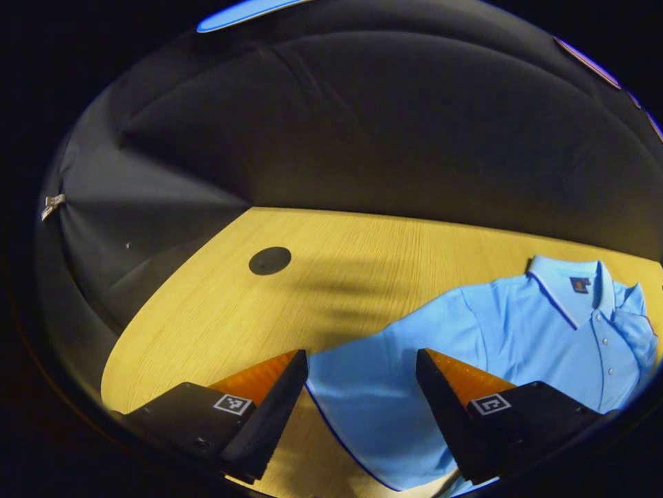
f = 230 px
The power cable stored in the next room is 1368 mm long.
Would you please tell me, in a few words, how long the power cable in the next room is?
1368 mm.
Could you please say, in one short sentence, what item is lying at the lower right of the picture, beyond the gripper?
It is a light blue polo shirt.
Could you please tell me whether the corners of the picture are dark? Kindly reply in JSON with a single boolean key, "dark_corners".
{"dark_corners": true}
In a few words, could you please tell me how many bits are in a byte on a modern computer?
Eight bits.
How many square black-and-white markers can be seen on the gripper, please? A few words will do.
Two markers.
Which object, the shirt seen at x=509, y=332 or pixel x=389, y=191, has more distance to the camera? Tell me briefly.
Pixel x=389, y=191, I'd say.
